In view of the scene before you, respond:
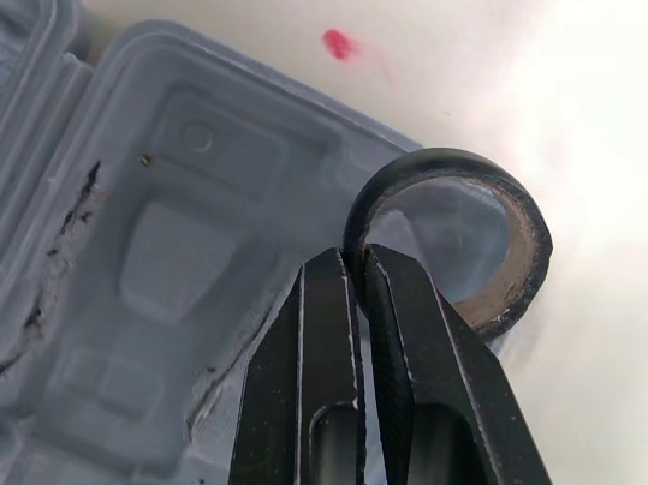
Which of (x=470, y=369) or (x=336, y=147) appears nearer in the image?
(x=470, y=369)

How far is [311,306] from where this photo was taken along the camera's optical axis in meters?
0.072

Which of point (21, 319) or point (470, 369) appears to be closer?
point (470, 369)

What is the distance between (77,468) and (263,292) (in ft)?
0.228

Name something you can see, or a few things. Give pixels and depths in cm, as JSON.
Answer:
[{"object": "open tool case", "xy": [164, 259], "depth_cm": 12.1}, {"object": "tape roll", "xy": [453, 165], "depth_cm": 9.5}]

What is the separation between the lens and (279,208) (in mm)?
119

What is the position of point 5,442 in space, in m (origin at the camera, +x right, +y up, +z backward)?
(-0.078, -0.049, -0.113)

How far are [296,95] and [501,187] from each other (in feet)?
0.161

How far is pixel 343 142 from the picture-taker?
112mm

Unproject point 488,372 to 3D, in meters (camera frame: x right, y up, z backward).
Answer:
(0.022, -0.017, -0.063)

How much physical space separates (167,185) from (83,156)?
0.020 metres

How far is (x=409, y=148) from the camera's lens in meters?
0.106

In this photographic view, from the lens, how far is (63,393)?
12.0 centimetres

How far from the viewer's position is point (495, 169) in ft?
0.318

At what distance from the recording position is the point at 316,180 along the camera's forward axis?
0.119 metres

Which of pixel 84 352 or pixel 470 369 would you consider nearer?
pixel 470 369

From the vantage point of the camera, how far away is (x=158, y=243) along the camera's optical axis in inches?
4.73

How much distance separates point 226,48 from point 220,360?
7.8 cm
